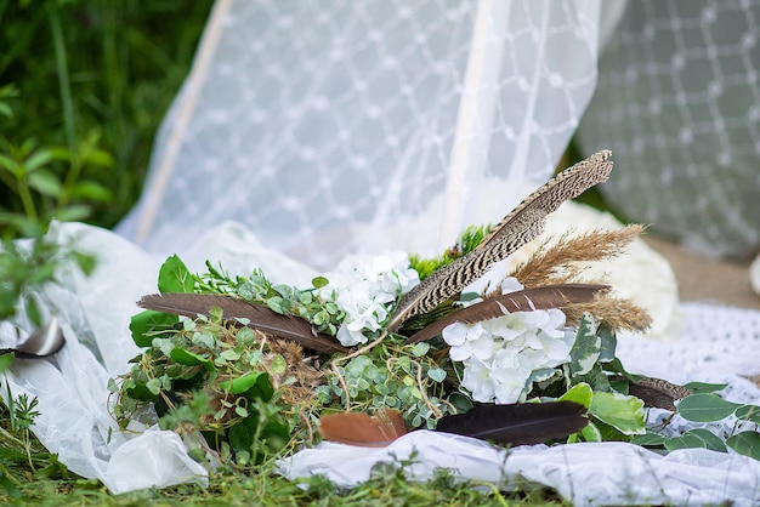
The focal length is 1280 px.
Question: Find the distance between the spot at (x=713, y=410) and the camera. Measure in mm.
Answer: Maybe 1222 millimeters.

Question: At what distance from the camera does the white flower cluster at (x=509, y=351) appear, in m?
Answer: About 1.208 meters from the camera.

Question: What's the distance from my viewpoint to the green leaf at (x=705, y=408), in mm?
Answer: 1227 millimeters from the camera.

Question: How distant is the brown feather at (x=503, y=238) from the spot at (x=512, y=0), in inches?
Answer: Somewhere around 18.8 inches.

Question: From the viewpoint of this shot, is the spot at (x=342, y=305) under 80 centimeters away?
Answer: no

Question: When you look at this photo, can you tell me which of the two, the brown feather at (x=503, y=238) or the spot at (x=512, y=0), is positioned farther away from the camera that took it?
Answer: I think the spot at (x=512, y=0).

